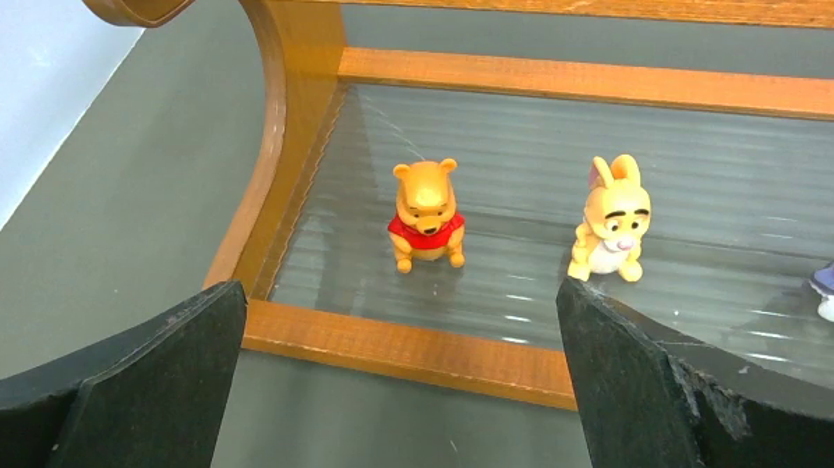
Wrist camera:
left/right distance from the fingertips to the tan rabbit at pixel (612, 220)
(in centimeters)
Right 7.9 centimeters.
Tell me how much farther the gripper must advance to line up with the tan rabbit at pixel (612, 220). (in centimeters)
Approximately 4.9 centimeters.
